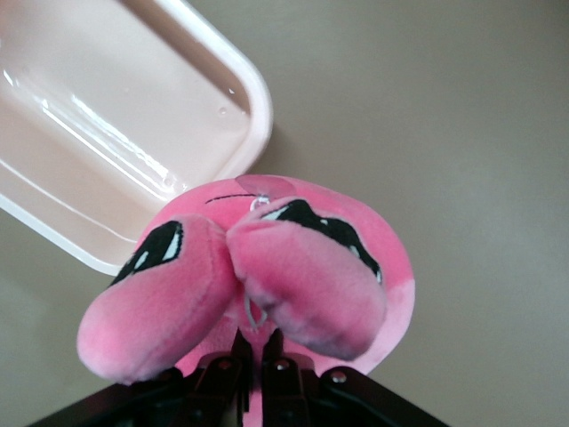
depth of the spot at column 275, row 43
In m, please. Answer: Roughly 0.397 meters from the viewpoint.
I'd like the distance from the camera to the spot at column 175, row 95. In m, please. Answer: The camera is 0.417 meters from the spot at column 175, row 95.
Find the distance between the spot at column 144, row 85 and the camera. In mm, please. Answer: About 414 millimeters from the camera.
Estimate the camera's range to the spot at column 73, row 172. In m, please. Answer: 0.440 meters.
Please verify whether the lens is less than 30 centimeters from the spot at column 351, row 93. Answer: No.
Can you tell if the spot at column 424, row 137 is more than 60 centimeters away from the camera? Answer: No.
